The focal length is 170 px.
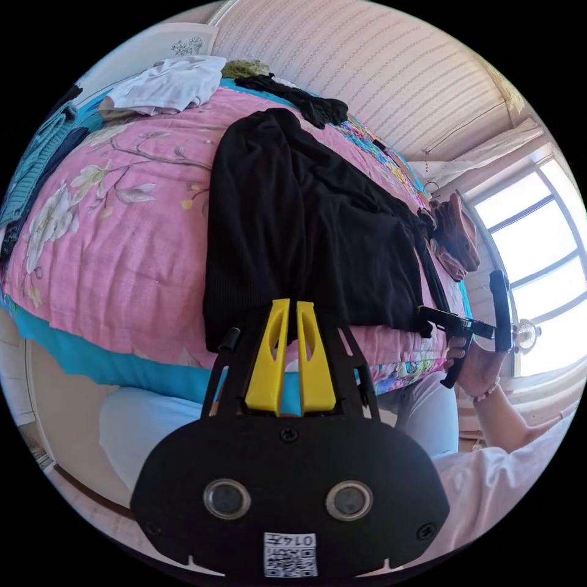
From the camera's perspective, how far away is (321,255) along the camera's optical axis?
0.20 meters

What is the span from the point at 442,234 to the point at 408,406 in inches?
25.66

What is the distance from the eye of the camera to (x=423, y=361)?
1.118 feet

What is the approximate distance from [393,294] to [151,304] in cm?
34.1

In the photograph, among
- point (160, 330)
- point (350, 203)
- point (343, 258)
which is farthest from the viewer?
point (350, 203)

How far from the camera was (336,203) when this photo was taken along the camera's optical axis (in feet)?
0.86

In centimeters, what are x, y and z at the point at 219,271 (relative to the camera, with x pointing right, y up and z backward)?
(-7.2, 2.6, -15.3)

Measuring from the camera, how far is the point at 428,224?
0.57 meters

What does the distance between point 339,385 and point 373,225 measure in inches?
12.51

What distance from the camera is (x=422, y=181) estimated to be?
1.36 m

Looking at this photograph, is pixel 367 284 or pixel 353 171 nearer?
pixel 367 284

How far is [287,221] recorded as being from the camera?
0.657ft

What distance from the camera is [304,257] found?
0.19 metres

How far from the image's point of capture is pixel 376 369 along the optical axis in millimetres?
255

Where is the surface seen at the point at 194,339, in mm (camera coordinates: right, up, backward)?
(-92, -37, -139)

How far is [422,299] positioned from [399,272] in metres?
0.10

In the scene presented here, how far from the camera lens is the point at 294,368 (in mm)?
184

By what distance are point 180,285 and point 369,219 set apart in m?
0.32

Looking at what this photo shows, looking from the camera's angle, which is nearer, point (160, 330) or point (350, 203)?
point (160, 330)

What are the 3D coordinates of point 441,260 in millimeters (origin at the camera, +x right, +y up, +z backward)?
(619, 161, -564)

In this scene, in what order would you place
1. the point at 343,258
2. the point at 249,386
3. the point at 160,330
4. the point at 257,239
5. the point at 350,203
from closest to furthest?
the point at 249,386
the point at 160,330
the point at 257,239
the point at 343,258
the point at 350,203

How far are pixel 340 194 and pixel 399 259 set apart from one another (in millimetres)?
186
